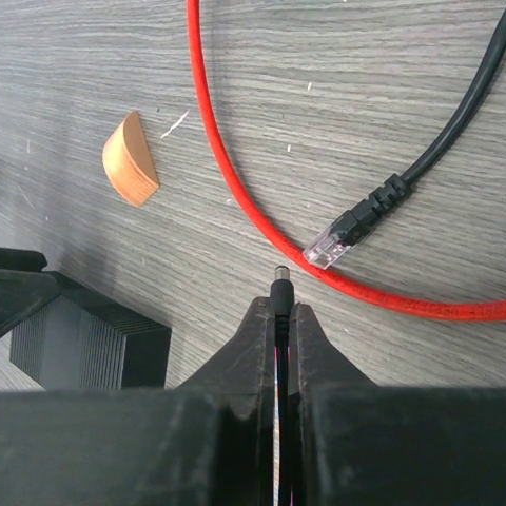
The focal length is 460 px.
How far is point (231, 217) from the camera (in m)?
0.222
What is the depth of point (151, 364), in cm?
24.5
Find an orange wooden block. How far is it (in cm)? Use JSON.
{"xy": [130, 169], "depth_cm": 25.2}
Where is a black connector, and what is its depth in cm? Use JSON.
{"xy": [356, 224], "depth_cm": 16.4}
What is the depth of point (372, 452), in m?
0.032
